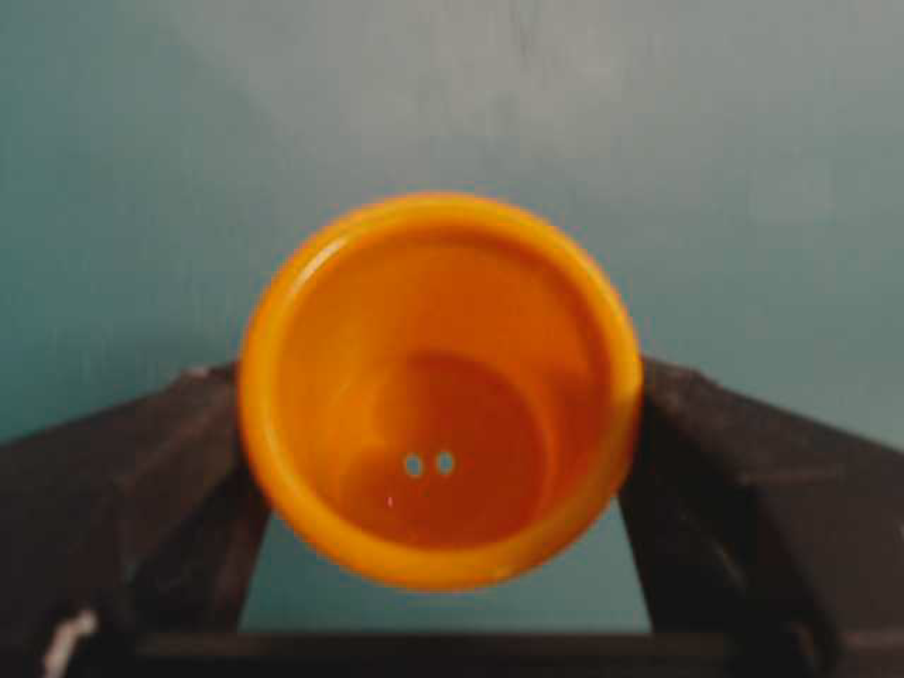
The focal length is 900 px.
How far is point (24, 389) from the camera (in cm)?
24.9
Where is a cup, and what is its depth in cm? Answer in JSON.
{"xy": [439, 389], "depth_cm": 15.7}
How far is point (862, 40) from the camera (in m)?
0.287
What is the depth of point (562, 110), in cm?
27.7
